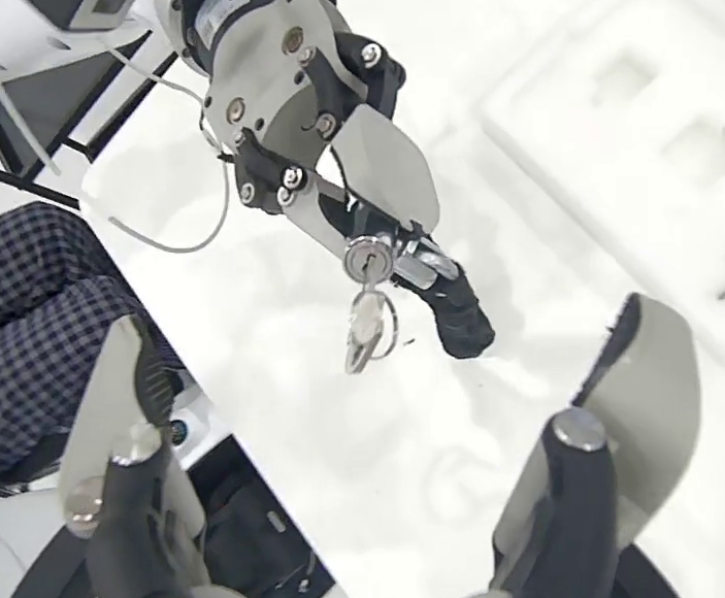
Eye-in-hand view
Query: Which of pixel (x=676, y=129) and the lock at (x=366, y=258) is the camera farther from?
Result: pixel (x=676, y=129)
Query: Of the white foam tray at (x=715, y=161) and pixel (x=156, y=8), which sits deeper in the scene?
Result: white foam tray at (x=715, y=161)
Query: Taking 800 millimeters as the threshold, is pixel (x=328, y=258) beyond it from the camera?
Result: no
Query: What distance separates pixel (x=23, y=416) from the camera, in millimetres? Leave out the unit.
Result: 757
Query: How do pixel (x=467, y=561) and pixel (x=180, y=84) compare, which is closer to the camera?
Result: pixel (x=467, y=561)
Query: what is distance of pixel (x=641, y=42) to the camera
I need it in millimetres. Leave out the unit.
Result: 407
